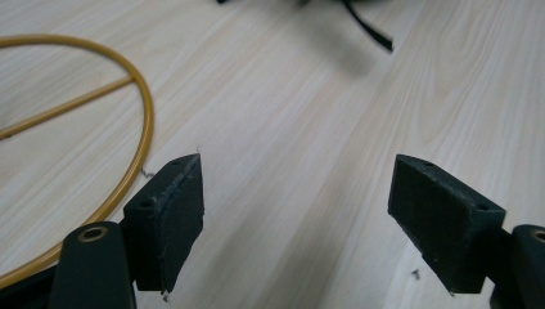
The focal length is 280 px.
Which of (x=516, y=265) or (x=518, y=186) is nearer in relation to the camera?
(x=516, y=265)

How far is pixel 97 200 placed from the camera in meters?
0.133

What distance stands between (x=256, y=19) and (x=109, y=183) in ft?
0.502

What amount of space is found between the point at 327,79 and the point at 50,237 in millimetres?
171

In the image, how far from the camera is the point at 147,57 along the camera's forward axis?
7.23 inches

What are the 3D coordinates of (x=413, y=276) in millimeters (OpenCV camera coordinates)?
(63, 55, 125)

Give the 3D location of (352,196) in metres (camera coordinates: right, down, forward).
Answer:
(0.041, 0.021, 0.143)

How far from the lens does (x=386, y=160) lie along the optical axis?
15.5 centimetres

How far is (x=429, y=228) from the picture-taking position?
0.081 meters

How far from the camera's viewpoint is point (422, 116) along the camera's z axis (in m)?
0.172

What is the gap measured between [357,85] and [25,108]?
7.83 inches

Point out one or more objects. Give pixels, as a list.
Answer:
- yellow ring (147,110)

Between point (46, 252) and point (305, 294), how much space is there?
0.112m

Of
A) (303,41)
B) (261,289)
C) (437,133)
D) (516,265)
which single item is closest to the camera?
(516,265)

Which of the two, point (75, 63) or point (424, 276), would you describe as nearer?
point (424, 276)

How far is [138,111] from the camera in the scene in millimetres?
160

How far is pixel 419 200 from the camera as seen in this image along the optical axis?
85 millimetres

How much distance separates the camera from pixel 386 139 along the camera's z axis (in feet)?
0.530
